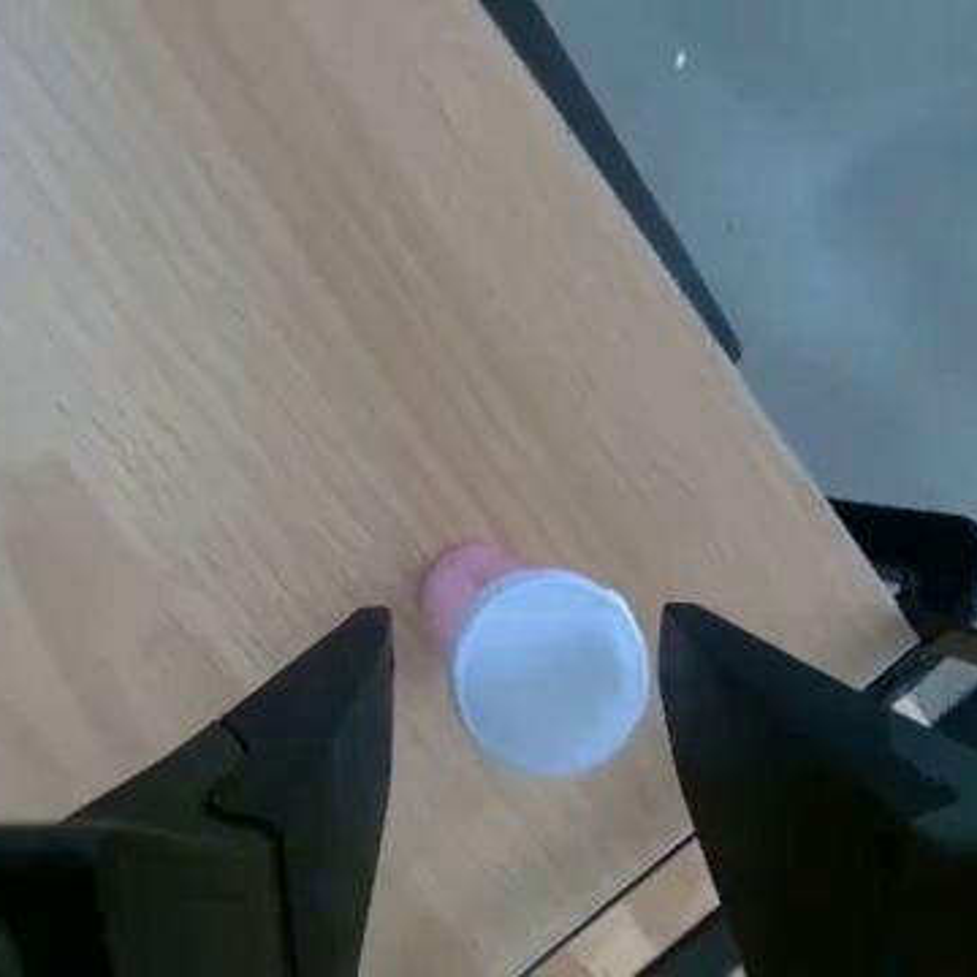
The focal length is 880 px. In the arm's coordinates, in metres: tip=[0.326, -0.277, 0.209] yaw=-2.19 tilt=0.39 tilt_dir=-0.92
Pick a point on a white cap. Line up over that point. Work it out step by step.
White cap: pixel (552, 663)
Spot straight below the gripper: (530, 629)
Offset right in the picture ~ 0.003 m
Offset up in the picture ~ -0.004 m
Picture right, in the arm's axes = (cos(yaw), sin(yaw)) = (cos(-2.19), sin(-2.19)) = (-0.580, -0.814)
Picture up, in the arm's axes = (-sin(yaw), cos(yaw)) = (0.814, -0.580)
Move = offset right * picture right + offset up * picture up = 0.003 * (-0.580, -0.814) + (-0.004) * (0.814, -0.580) = (-0.005, 0.000) m
Goal = tip + move = (0.326, -0.277) + (-0.005, 0.000) = (0.321, -0.277) m
Length of the move = sqrt((-0.005)**2 + 0.000**2) = 0.005 m
Lined up to begin with (within 0.02 m)? 0.005 < 0.02, so yes
